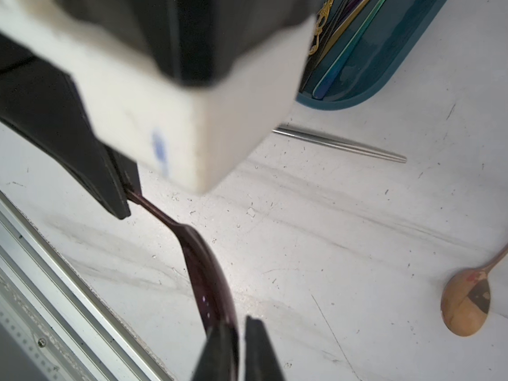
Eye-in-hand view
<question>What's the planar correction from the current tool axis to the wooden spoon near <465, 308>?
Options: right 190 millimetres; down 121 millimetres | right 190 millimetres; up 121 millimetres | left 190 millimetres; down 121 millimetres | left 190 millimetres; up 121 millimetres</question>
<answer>right 190 millimetres; down 121 millimetres</answer>
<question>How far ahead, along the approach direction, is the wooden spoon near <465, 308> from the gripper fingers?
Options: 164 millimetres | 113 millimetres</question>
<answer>113 millimetres</answer>
